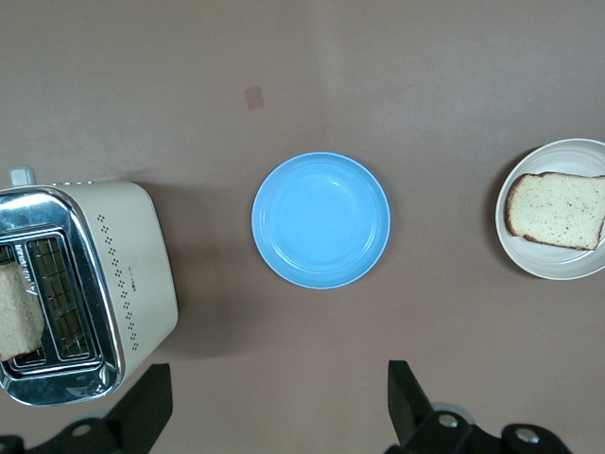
### How much up-down offset separates the toaster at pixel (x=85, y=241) from the TCP's approach line in the tool frame, in millimeters?
31 mm up

### How far in the gripper's pointing direction does the blue plate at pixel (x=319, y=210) lie beyond the fingertips, in millimeters?
382 mm

### Is the robot's tool lined up with the blue plate, allowing 30 mm of error? Yes or no?
no

### Compute the lateral displacement of the toaster from the center of the fingertips. Report lengths in millimeters.
224 mm left

### What advance is still needed to bring the fingertips level with the toaster, in millimeters?
225 mm

